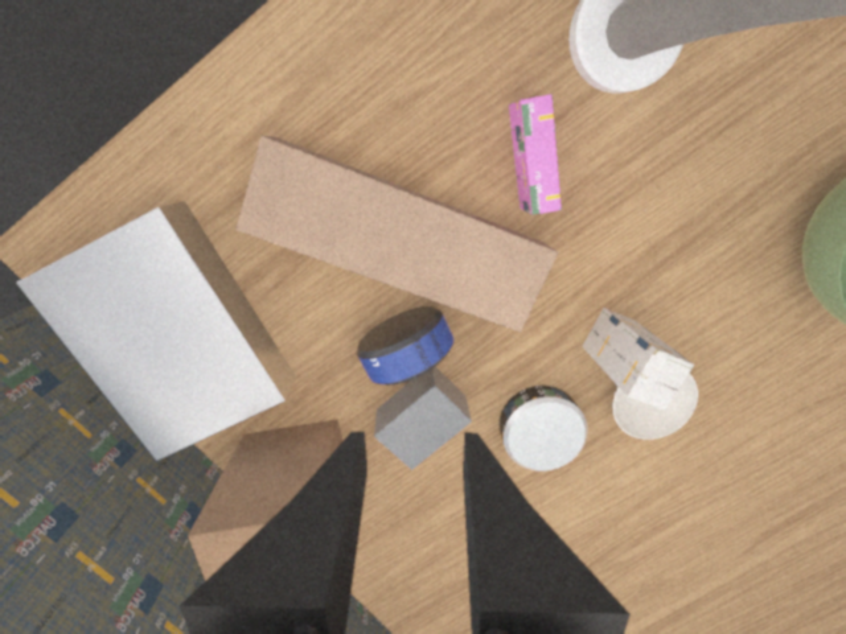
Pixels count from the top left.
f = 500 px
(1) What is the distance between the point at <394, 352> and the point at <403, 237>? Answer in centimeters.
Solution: 9.5 cm.
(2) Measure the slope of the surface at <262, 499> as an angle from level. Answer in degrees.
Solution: 90 degrees.
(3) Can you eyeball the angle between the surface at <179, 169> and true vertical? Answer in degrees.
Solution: 90 degrees.
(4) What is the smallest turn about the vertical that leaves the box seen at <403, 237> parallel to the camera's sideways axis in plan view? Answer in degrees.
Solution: 21 degrees.
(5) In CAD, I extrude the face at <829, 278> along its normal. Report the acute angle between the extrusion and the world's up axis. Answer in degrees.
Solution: 88 degrees.
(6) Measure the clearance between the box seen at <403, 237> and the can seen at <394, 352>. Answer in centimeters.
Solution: 0.9 cm.
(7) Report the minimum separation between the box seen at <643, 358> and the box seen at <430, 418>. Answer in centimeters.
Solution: 12.8 cm.
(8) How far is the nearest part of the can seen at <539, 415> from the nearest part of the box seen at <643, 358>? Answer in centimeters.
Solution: 4.9 cm.
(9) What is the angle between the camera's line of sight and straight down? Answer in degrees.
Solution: 19 degrees.
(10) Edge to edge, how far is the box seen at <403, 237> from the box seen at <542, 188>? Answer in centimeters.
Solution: 2.0 cm.
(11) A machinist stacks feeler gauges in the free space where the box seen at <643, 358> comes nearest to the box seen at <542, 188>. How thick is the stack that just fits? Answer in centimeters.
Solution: 12.0 cm.
